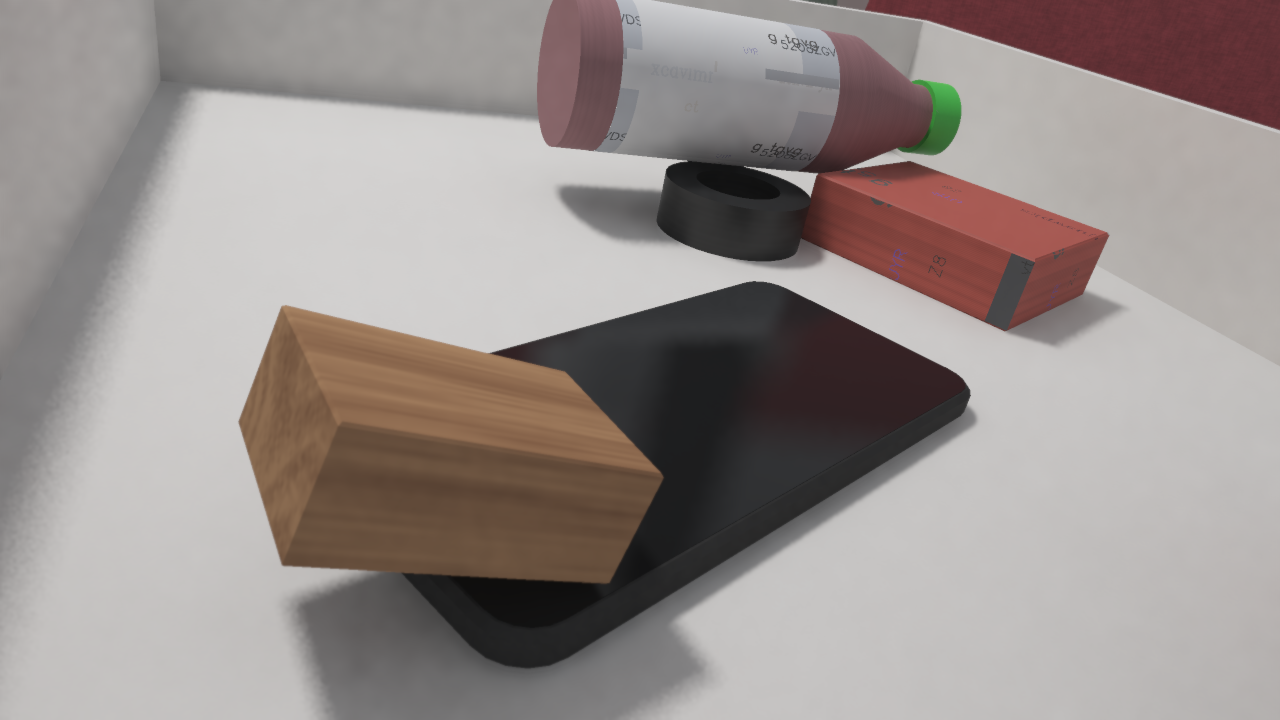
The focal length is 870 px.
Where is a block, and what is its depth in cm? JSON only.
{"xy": [435, 458], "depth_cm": 11.2}
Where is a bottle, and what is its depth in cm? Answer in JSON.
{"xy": [728, 90], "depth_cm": 30.8}
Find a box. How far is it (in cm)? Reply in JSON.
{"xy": [954, 240], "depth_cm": 29.8}
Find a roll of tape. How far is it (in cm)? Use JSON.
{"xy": [732, 216], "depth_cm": 30.3}
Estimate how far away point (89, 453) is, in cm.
16.1
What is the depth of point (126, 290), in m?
0.216
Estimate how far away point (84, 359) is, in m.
0.187
